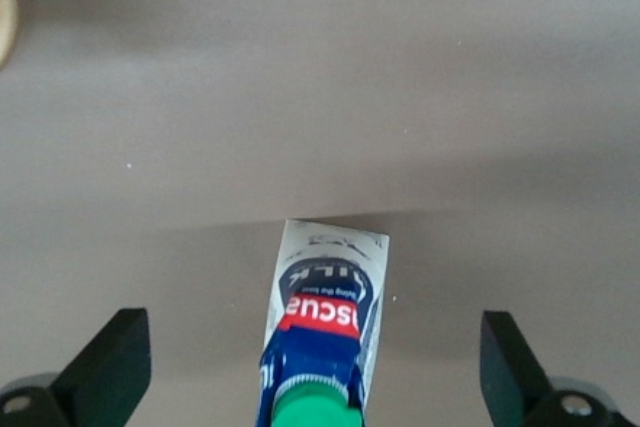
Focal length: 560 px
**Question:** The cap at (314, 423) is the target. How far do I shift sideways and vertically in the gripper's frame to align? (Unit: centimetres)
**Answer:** It's 0.4 cm to the left and 5.9 cm down in the gripper's frame.

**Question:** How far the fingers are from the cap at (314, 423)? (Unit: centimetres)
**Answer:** That's about 7.9 cm.

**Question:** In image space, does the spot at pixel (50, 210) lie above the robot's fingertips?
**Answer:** Yes.

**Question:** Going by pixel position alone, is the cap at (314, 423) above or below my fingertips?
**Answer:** The cap at (314, 423) appears below the fingertips in the photo.

